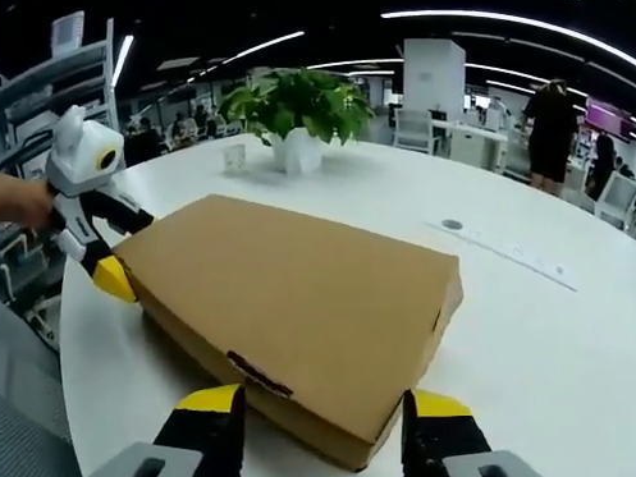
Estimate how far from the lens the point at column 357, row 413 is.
Around 3.4 in.
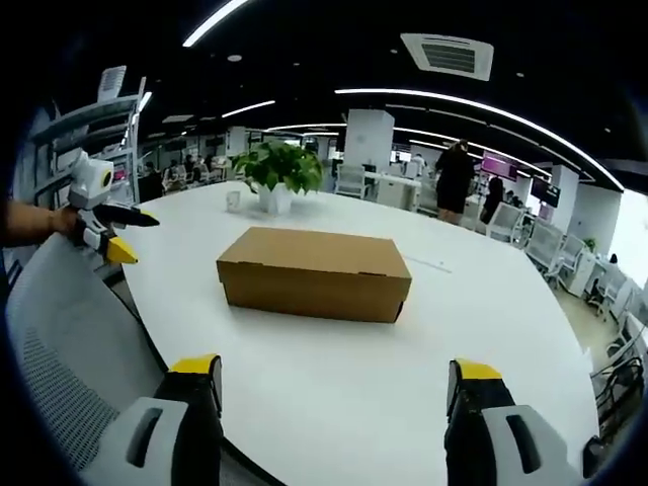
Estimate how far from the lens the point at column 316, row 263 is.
Around 12.2 in.
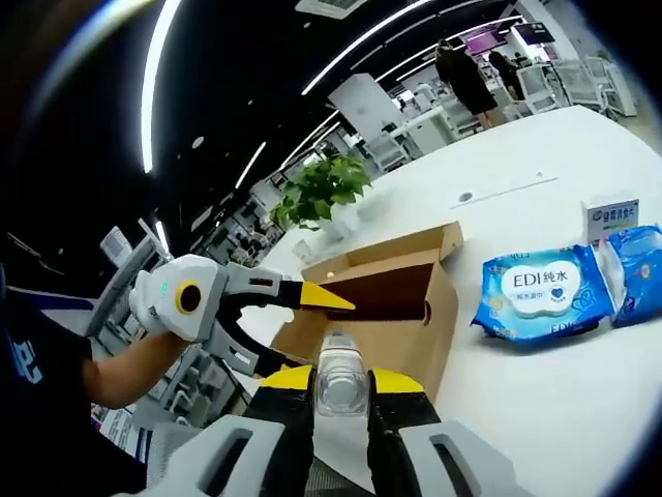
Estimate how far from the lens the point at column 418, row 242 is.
Around 16.6 in.
